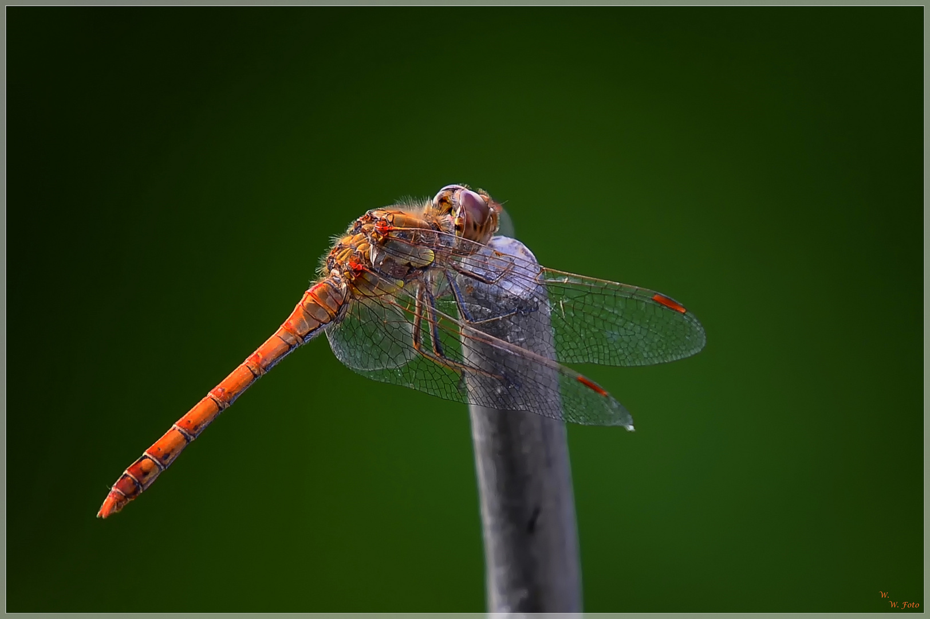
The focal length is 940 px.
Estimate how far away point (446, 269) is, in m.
0.083
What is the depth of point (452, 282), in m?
0.082
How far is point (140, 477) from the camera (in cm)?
8.1
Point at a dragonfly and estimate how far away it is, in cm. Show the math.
Location: (454, 324)
Endpoints: (111, 487), (682, 305)
Apparent size = √((682 - 111)² + (487 - 305)²) = 599 px
Physical size ≈ 5.3 cm
Distance from the camera = focal length · physical size / apparent size = 940 · 5.3 / 599 = 8.3 cm
